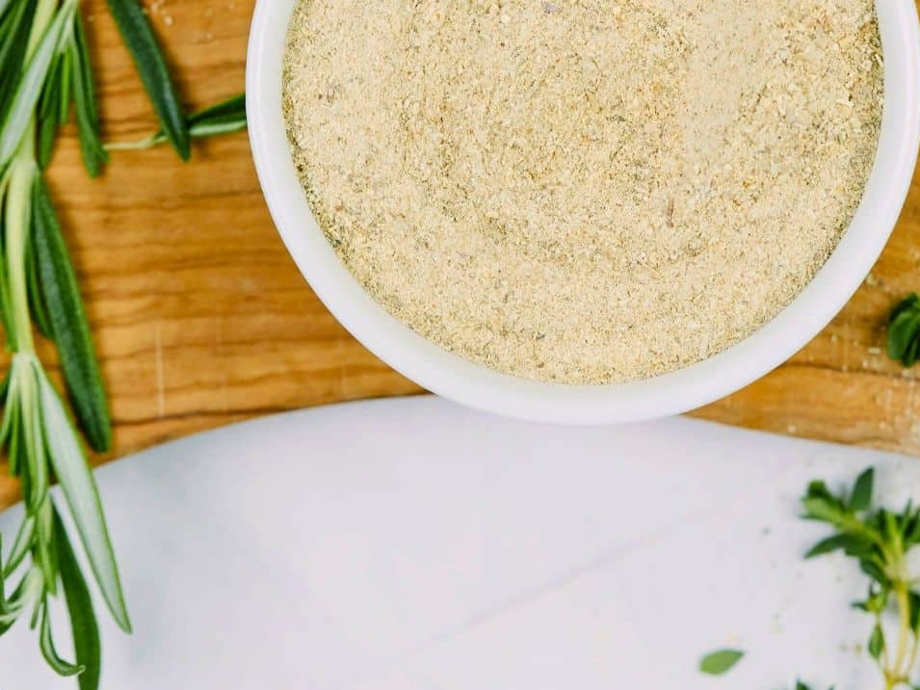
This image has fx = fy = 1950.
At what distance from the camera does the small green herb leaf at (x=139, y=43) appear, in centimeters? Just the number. 24
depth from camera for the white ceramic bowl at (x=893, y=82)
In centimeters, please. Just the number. 21
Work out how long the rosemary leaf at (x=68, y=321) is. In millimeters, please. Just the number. 35
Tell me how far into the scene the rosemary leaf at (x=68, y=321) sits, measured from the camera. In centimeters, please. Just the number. 25
